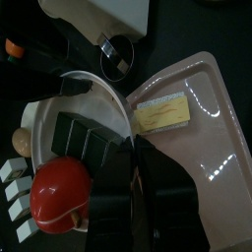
Operator: Range to the spot at pixel (146, 84)? Answer in a sentence.
Robot: The camera is 252 millimeters from the spot at pixel (146, 84).
Operator: What's farther from the viewpoint: the spot at pixel (159, 32) or the spot at pixel (245, 195)? Answer in a sentence.
Robot: The farther one is the spot at pixel (159, 32).
Operator: Please tell me the depth of the spot at pixel (20, 115) as seen from the camera. Tell me briefly.
Robot: Around 385 millimeters.
Operator: Which is closest to the camera between the spot at pixel (174, 235) and the spot at pixel (172, 144)? Tell me briefly.
Robot: Going with the spot at pixel (174, 235).
Operator: Looking at this photo, what's the depth of the spot at pixel (213, 80)? Tell me briefly.
Robot: Roughly 226 millimeters.
